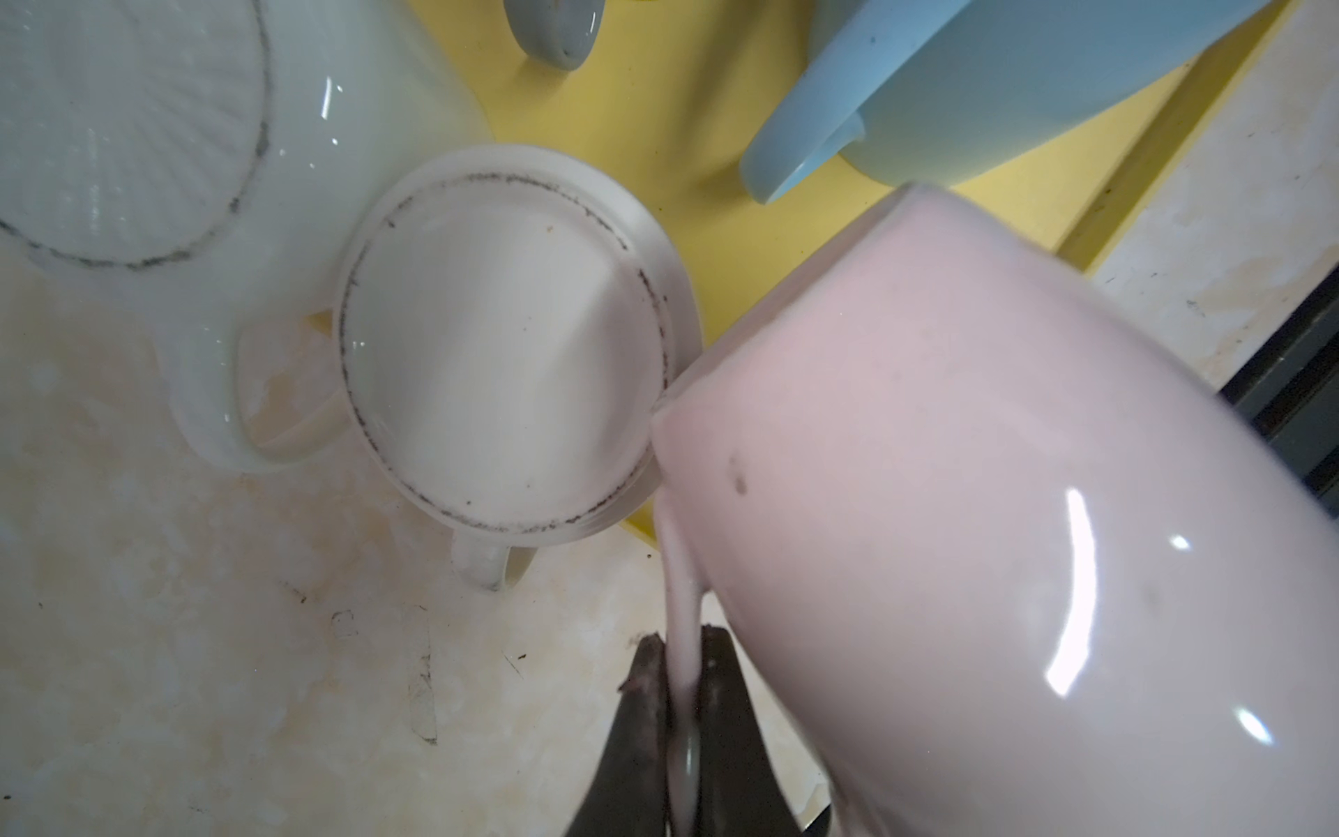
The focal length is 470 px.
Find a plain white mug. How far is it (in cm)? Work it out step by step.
Position in the image: (507, 347)
Opposite edges: (363, 432), (678, 253)
Size in pixels = √((678 − 363)² + (432 − 253)²) = 362 px
Physical size ≈ 7.7 cm
Distance from the camera = focal length × physical size / size in pixels = 470 × 7.7 / 362 = 10.0 cm
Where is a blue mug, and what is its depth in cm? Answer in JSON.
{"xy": [1013, 79], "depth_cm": 9.4}
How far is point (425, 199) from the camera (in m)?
0.09
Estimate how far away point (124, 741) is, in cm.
23.2
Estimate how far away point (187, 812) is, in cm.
23.9
